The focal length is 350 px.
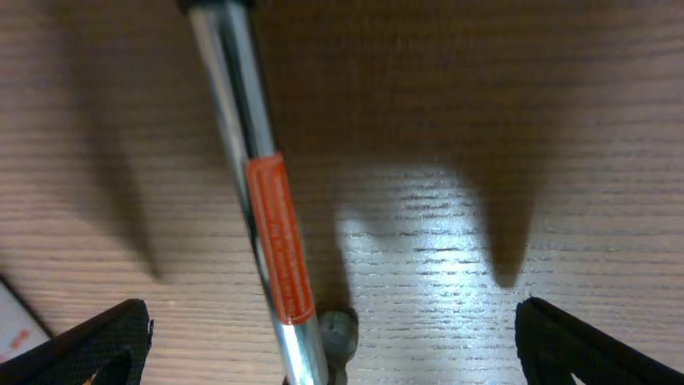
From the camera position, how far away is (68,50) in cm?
8.0

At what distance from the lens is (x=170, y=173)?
0.310 ft

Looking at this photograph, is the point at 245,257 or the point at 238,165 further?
the point at 245,257

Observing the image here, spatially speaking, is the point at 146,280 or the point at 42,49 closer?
the point at 42,49

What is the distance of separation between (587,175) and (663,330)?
67 mm

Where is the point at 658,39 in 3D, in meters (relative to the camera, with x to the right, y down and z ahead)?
(0.066, -0.032, 0.072)

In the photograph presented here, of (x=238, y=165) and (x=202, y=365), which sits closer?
(x=238, y=165)

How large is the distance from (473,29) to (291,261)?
0.201 ft

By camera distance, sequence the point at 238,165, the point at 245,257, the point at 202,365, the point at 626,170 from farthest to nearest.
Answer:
the point at 202,365, the point at 245,257, the point at 626,170, the point at 238,165

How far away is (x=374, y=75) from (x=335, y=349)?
75 millimetres

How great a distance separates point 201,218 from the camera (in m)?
0.101

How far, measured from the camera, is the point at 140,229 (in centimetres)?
10.4

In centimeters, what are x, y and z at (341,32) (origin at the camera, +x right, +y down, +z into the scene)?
(-0.1, -3.5, 7.5)

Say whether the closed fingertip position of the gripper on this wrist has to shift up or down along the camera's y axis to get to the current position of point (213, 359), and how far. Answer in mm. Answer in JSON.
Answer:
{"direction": "down", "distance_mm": 30}

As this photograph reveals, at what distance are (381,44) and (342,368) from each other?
0.085 metres

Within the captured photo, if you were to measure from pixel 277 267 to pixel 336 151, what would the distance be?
0.113ft

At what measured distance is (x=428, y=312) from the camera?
0.113 metres

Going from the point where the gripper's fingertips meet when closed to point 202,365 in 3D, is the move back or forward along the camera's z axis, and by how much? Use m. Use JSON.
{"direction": "forward", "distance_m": 0.038}

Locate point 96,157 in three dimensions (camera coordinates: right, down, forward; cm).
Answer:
(-6.7, -1.0, 9.3)

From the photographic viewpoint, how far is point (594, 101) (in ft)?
0.258

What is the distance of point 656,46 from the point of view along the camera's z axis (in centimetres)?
7.3

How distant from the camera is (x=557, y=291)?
105mm

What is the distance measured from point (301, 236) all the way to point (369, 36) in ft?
0.184

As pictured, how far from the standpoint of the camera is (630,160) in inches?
3.33

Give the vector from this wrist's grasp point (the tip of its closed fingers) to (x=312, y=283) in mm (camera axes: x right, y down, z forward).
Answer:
(-9, -5, 14)

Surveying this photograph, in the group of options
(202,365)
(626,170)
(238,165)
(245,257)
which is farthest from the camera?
(202,365)

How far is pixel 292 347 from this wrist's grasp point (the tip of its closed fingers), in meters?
0.024
